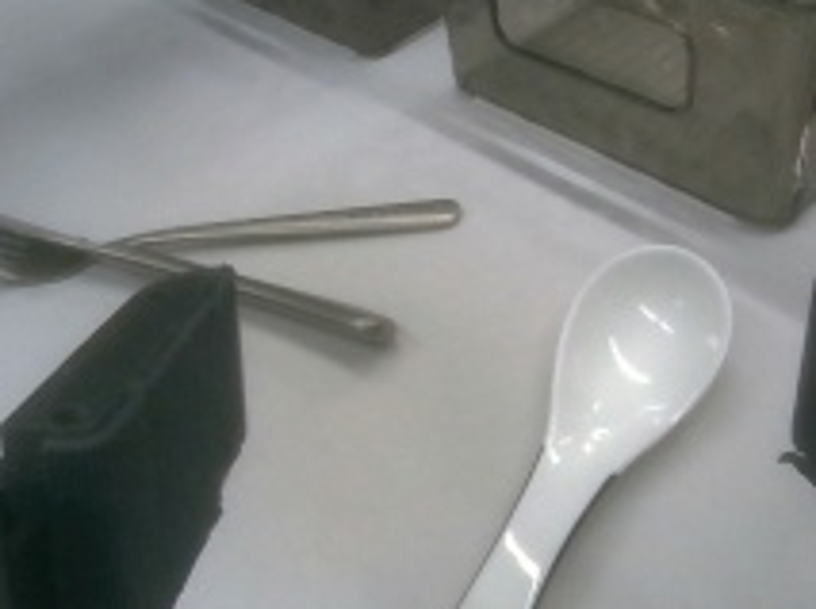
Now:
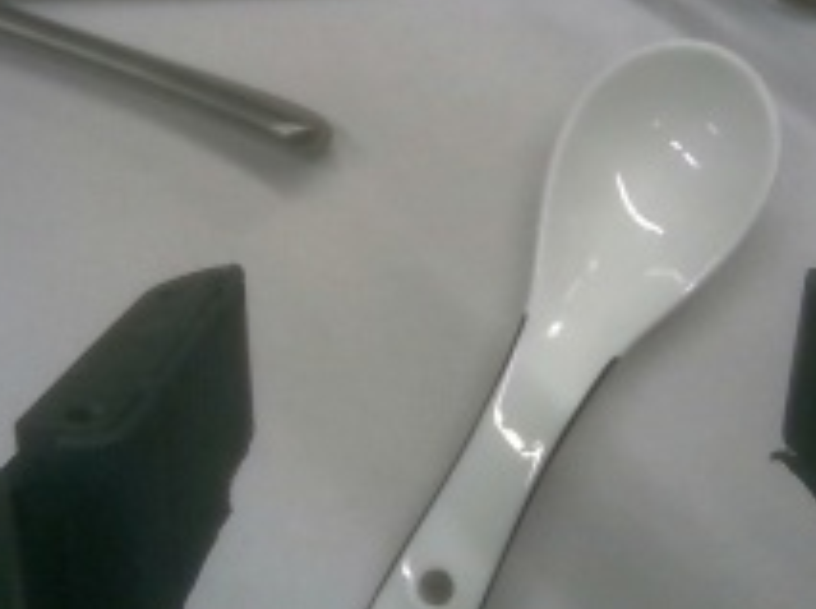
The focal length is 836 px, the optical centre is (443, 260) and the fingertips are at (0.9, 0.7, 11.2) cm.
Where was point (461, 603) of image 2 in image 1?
out of view
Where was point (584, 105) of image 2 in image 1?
[584, 295]
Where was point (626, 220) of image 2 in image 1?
[620, 373]
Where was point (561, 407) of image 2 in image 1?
[572, 510]
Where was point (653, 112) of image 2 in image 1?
[635, 296]
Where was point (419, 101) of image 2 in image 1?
[462, 305]
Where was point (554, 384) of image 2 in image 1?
[565, 494]
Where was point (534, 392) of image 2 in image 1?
[550, 500]
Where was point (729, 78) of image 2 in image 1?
[690, 269]
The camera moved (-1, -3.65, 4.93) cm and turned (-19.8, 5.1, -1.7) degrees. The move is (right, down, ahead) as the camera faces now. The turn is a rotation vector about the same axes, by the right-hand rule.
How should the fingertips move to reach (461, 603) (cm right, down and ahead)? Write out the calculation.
Same point in image 1: out of view, so can't triangulate
Depth by eye ≈ 13.4 cm
Right of the camera = (x - centre x) × depth / focal length = (461 - 443) × 13.4 / 836 = 0.3 cm
Down from the camera = (y - centre y) × depth / focal length = (603 - 260) × 13.4 / 836 = 5.5 cm
Offset = (right, down, depth) - fingertips = (0.3, 5.5, 13.4) - (0.9, 0.7, 11.2) = (-0.6, 4.8, 2.2) cm
If I closed now, would that point be between the fingertips? no
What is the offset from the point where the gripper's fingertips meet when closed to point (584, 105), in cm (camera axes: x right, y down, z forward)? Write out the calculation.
Same point in image 1: (584, 295)
Lens distortion: small
With the camera's turn undone = (584, 295) rotated by (19.8, -5.1, 1.7) degrees = (516, 2)
Disparity in y = 2 - 105 = -103 px
Pixels from centre = 2 - 260 = -258 px
Depth = (focal length × move down - pixels from centre × move ahead) / disparity = (836 × (-3.65) - (-258) × 4.93) / (-103) = (-3051.4 - (-1271.94)) / (-103) = -1779.46 / (-103) = 17.3 cm
Right of the camera = (x - centre x) × depth / focal length = (584 - 443) × 17.3 / 836 = 2.9 cm
Down from the camera = (y - centre y) × depth / focal length = (105 - 260) × 17.3 / 836 = -3.2 cm
Offset = (right, down, depth) - fingertips = (2.9, -3.2, 17.3) - (0.9, 0.7, 11.2) = (2.0, -3.9, 6.1) cm
If I closed now, would that point be between the fingertips? no
